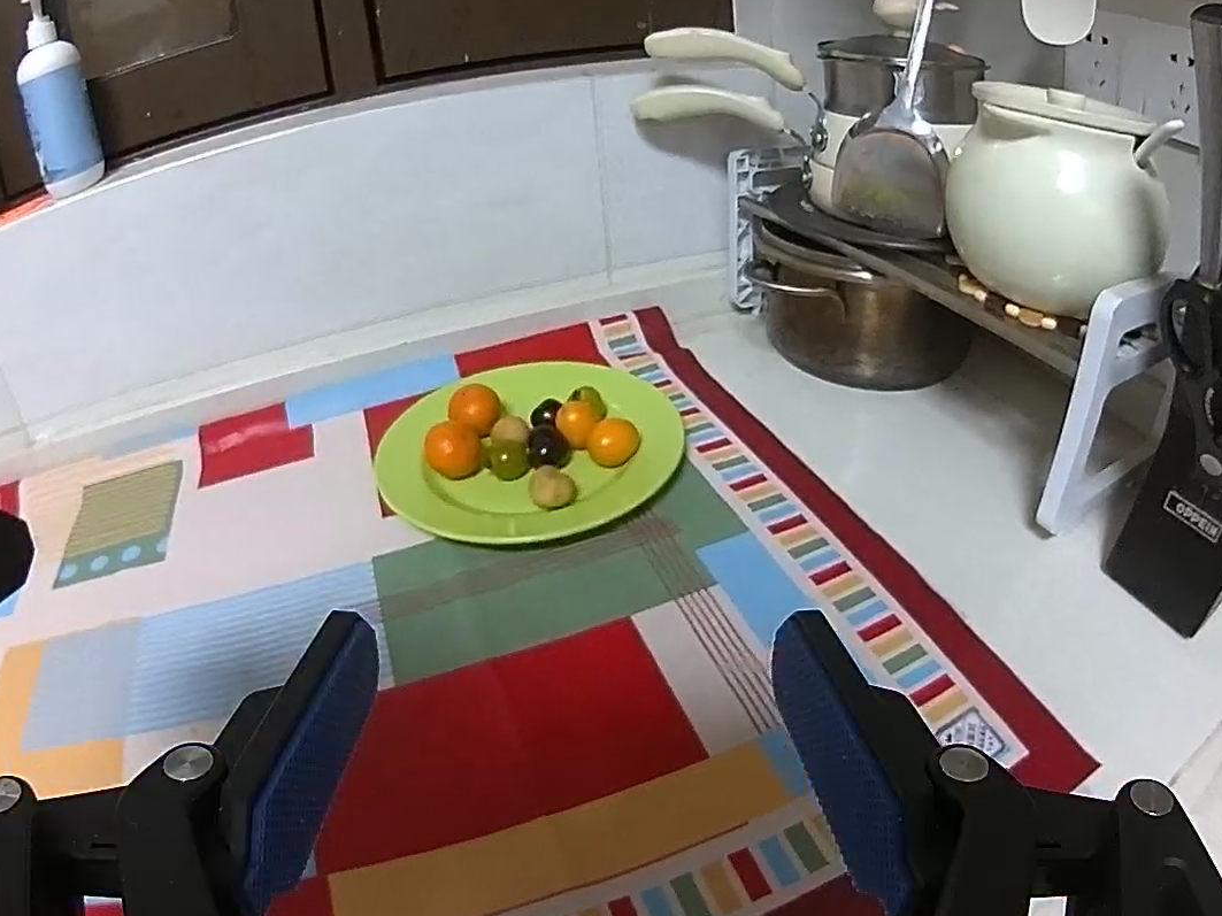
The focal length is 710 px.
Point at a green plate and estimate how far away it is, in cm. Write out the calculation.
Location: (484, 512)
Edge pixels: (376, 477), (683, 430)
Span in the image = sqrt((683 - 376)^2 + (477 - 430)^2) = 311 px
Actual span ≈ 21.8 cm
Depth = focal length * actual span / span in the image = 710 * 21.8 / 311 = 49.8 cm
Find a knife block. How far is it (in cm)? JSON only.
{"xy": [1161, 532], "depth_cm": 30.3}
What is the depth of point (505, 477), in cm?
48.7
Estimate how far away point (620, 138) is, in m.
0.59
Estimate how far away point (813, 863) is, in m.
0.24
